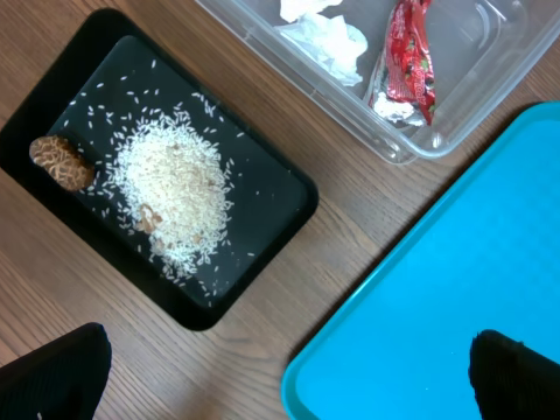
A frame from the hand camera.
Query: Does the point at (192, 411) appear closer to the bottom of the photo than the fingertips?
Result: Yes.
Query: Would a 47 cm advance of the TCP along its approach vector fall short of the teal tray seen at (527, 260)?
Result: No.
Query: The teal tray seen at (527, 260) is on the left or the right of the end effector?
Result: Right.
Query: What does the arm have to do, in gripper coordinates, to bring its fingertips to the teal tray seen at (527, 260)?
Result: Right: 23.6 cm / down: 13.8 cm / forward: 24.7 cm.
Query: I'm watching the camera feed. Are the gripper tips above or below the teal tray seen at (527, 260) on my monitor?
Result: Below.
